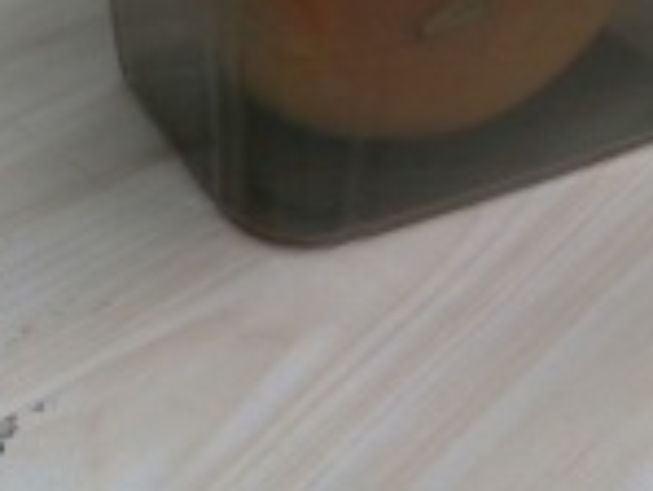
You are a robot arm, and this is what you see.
How far back from the lens is pixel (440, 273)? Use a full sentence.
=> The photo places pixel (440, 273) at a depth of 10.7 in.
How far back from the lens is pixel (361, 67)? Use a full sentence.
=> The photo places pixel (361, 67) at a depth of 9.2 in.
How far back from the lens is pixel (536, 256)? Use a full sentence.
=> The photo places pixel (536, 256) at a depth of 11.0 in.
